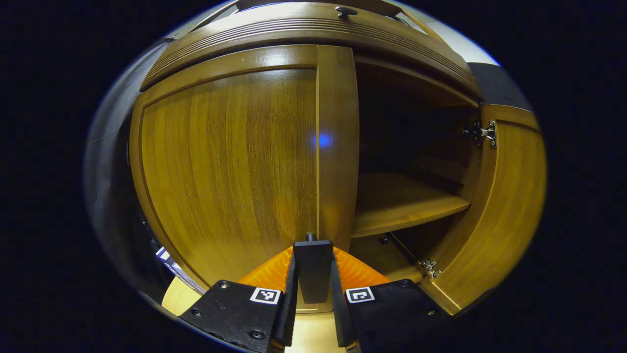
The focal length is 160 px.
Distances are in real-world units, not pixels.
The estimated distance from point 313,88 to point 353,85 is 3.4 centimeters.
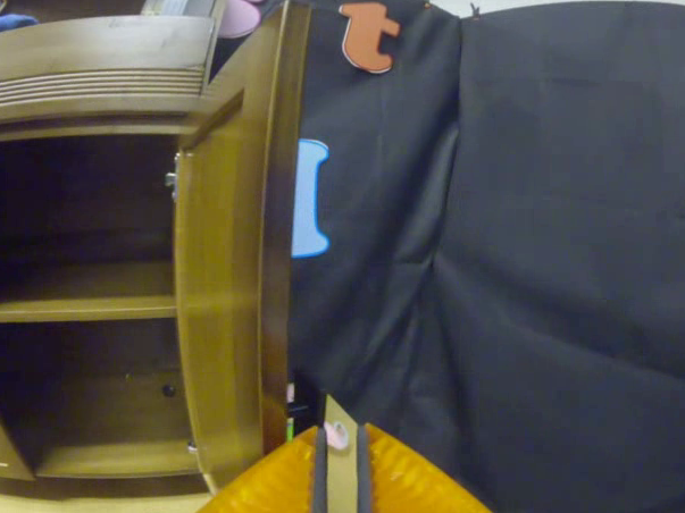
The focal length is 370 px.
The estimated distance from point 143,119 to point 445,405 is 108.6 centimeters.
